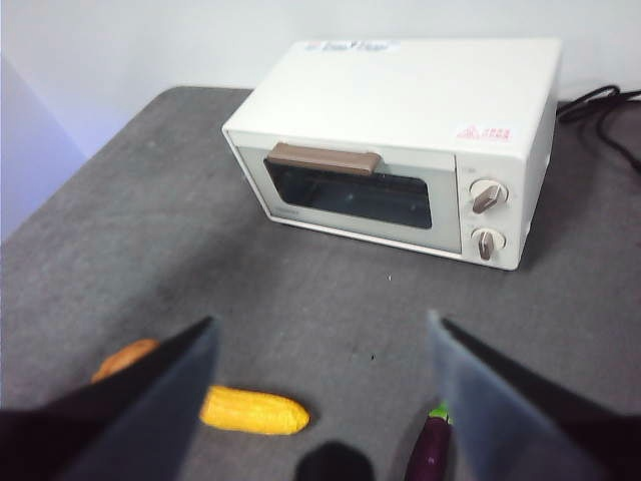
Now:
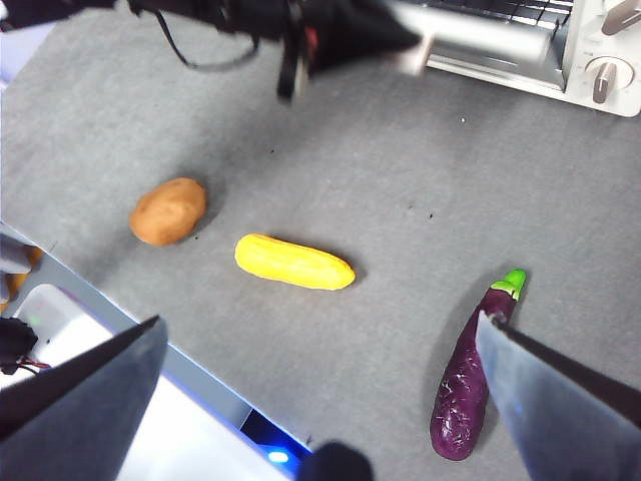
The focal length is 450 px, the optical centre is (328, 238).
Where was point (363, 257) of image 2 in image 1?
[315, 400]
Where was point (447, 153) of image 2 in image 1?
[380, 304]
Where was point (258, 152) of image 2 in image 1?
[218, 313]
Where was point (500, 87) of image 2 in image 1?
[414, 252]
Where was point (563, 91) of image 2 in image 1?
[460, 253]
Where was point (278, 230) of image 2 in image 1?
[236, 382]
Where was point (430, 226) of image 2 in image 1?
[372, 367]
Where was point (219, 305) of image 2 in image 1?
hidden
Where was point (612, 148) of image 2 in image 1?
[505, 294]
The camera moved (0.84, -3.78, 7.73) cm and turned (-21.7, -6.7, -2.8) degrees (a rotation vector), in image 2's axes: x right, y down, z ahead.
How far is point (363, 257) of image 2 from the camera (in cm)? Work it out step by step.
Match in image 1: (315, 400)
Lens distortion: small
Without the rotation = (315, 400) rotated by (21.7, 6.7, 2.8) degrees = (364, 224)
Disparity in y = 224 - 257 = -33 px
Pixels from centre = 224 - 238 = -14 px
Depth = (focal length * move down - pixels from centre * move ahead) / disparity = (450 * (-3.78) - (-14) * 7.73) / (-33) = (-1701 - (-108.22)) / (-33) = -1592.78 / (-33) = 48.3 cm
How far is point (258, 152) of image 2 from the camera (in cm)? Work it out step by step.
Match in image 1: (218, 313)
Lens distortion: small
Without the rotation = (218, 313) rotated by (21.7, 6.7, 2.8) degrees = (273, 136)
Disparity in y = 136 - 152 = -16 px
Pixels from centre = 136 - 238 = -102 px
Depth = (focal length * move down - pixels from centre * move ahead) / disparity = (450 * (-3.78) - (-102) * 7.73) / (-16) = (-1701 - (-788.46)) / (-16) = -912.54 / (-16) = 57.0 cm
